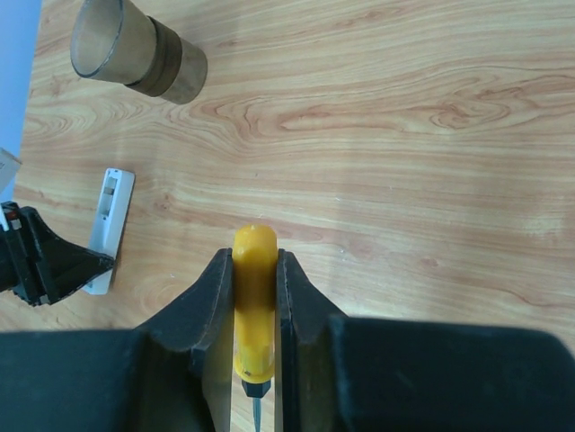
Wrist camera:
Along the optical axis, the surface at (x=78, y=128) is offset behind the surface at (x=242, y=164) by 17 cm.
Along the camera's viewing axis, the surface at (x=410, y=310) is 27 cm out.
The camera is separated from the surface at (x=453, y=268) by 26 cm.
The depth at the surface at (x=62, y=336) is 3 cm.
From the lens, the surface at (x=398, y=264) is about 28 cm away.
